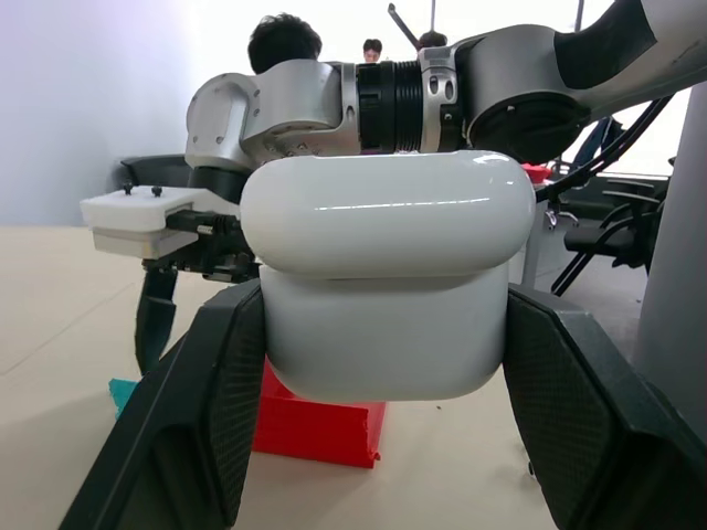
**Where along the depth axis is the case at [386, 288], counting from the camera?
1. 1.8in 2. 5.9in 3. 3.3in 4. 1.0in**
3

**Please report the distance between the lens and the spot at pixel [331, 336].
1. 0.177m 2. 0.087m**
2

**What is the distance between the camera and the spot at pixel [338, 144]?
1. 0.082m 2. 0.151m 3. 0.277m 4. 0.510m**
3

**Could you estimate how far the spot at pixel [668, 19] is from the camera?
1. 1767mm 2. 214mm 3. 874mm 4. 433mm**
2

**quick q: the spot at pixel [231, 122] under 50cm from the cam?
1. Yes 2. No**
1

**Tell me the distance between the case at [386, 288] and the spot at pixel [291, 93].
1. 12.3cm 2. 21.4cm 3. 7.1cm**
2

